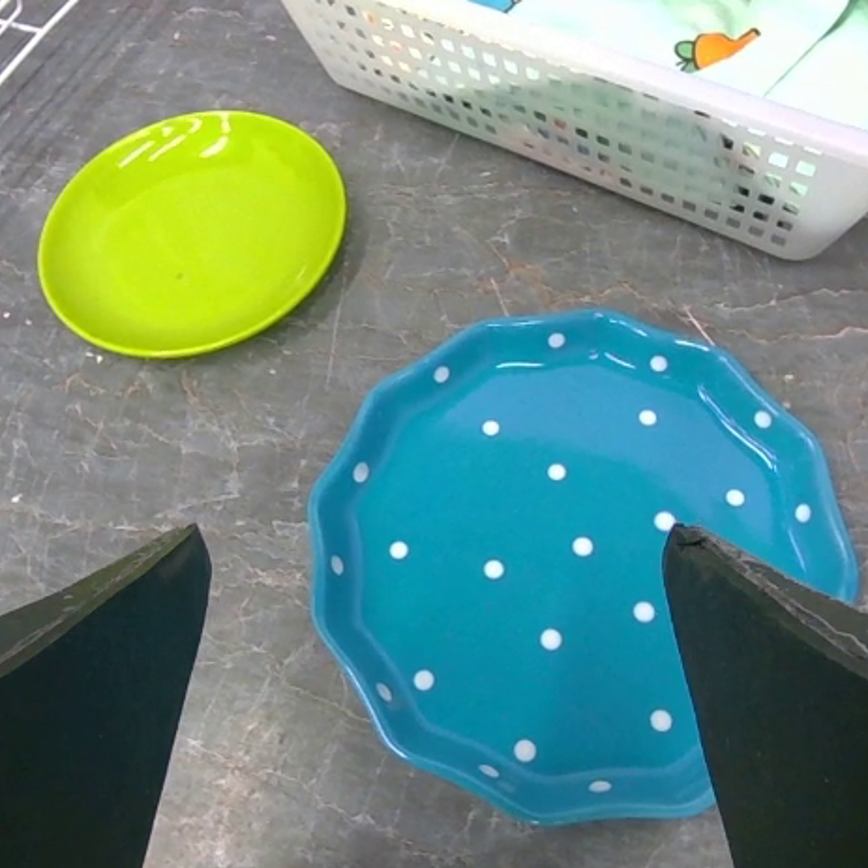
Where would you grab the lime-green plate at (195, 224), its left or right side, to pull it in toward the middle of the image?

right

Once the photo is flipped left to right, which side of the frame holds the blue dotted plate at (576, 430), left or right?

left

In a list sorted by decreasing x-coordinate, would an object exactly at the image centre come before or after the lime-green plate at (195, 224)?

before

